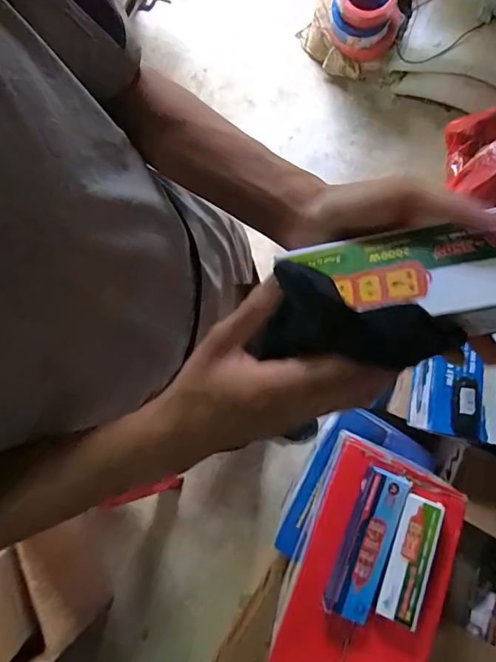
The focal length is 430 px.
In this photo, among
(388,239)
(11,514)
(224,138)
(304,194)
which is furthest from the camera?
(11,514)

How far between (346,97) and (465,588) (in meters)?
1.57

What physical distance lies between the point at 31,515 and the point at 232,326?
209 mm

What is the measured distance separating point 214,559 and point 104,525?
0.34 meters

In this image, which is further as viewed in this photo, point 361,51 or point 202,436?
point 361,51

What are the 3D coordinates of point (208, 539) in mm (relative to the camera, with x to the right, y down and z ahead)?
(-92, 571, 1426)

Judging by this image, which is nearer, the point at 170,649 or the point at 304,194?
the point at 304,194

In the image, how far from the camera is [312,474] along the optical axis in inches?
44.24

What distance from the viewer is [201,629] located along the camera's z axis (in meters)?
1.43

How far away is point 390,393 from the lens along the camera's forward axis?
3.972 ft

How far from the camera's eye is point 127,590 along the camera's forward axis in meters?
1.49

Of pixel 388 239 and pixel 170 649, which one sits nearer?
pixel 388 239

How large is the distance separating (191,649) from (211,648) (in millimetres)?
52

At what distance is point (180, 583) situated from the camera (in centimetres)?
145.9

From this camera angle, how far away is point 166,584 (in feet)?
4.83

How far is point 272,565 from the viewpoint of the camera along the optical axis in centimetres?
132.9

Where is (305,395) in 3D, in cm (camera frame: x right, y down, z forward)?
(3.5, 3.2, 25.2)

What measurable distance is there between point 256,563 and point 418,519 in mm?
720

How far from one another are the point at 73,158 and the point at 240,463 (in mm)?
1274

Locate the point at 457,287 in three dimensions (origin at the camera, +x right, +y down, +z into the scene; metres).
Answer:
(0.118, -0.026, 0.228)

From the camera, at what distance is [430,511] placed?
771mm

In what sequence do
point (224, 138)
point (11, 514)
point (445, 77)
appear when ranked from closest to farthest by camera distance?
point (224, 138), point (11, 514), point (445, 77)

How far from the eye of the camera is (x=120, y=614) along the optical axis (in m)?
1.48
